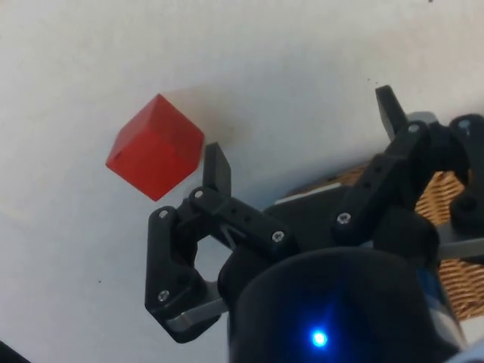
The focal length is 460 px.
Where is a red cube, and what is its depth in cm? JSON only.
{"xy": [155, 153], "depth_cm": 32.7}
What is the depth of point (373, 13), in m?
0.311
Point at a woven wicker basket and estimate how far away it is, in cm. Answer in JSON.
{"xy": [463, 279], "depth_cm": 43.4}
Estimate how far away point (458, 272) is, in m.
0.437
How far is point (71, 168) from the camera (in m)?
0.400
